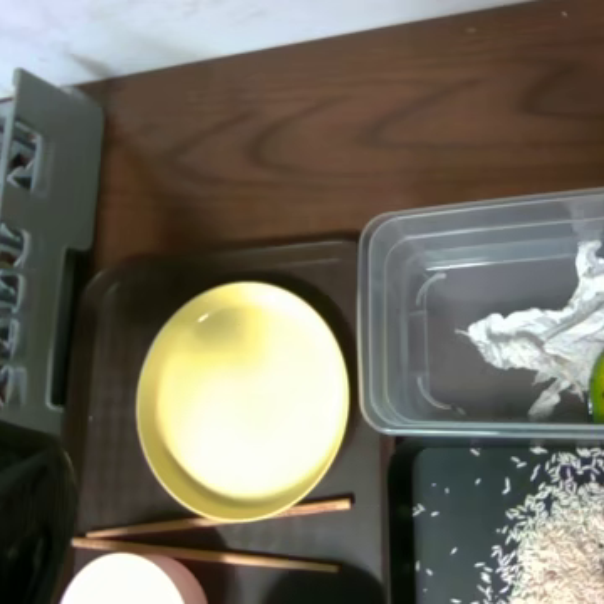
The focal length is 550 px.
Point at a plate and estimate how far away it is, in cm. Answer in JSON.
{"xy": [244, 385], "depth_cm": 44.9}
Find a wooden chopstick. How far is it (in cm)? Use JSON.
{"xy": [235, 559], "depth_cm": 41.8}
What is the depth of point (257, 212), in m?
0.483
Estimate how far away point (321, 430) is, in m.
0.419
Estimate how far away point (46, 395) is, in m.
0.472
